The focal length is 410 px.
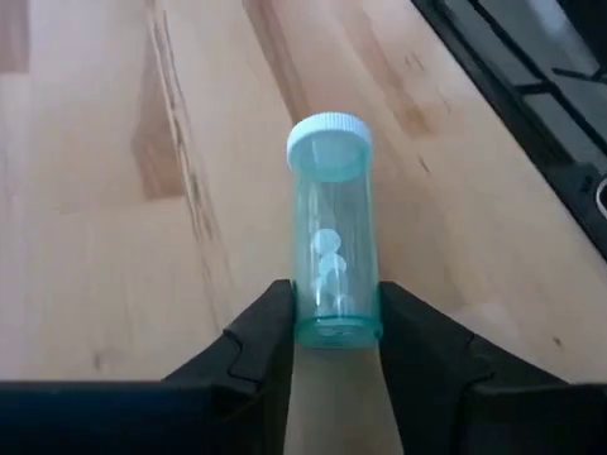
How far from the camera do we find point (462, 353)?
67 mm

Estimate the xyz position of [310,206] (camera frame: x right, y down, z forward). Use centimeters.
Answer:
(0.2, -0.6, 11.1)

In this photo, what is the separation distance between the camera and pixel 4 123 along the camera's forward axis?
131 millimetres

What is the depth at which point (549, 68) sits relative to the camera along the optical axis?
203mm

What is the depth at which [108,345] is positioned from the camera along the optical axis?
101 millimetres

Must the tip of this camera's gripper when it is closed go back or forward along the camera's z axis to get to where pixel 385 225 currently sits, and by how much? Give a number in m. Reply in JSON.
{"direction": "forward", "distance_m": 0.026}

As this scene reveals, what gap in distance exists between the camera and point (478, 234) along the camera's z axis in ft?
0.46

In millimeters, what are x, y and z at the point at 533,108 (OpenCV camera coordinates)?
(103, -53, 182)

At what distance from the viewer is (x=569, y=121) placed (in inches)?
7.07

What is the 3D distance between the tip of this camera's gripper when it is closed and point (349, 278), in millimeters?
12

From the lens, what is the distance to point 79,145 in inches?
5.17

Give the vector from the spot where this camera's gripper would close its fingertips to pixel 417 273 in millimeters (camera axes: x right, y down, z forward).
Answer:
(25, -6, 18)

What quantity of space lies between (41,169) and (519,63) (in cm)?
21.0

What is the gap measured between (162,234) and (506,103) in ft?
0.51

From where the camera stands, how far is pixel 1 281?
0.10 meters

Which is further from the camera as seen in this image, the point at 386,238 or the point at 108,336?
the point at 386,238

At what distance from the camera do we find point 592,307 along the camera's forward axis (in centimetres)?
13.1

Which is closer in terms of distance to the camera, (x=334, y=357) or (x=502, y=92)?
(x=334, y=357)

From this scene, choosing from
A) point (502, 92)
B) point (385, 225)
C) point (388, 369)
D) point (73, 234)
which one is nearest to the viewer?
point (388, 369)

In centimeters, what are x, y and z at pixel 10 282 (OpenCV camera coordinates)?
(-7.5, 1.4, 10.5)

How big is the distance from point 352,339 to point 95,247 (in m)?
0.07

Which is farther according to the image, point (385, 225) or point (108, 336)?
point (385, 225)

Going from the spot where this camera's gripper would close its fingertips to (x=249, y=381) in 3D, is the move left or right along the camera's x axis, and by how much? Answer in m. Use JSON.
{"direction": "left", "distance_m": 0.018}

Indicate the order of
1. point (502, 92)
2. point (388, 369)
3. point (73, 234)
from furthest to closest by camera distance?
point (502, 92)
point (73, 234)
point (388, 369)

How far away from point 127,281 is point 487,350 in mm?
89

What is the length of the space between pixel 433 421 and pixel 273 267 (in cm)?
6.2

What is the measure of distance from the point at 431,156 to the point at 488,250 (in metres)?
0.04
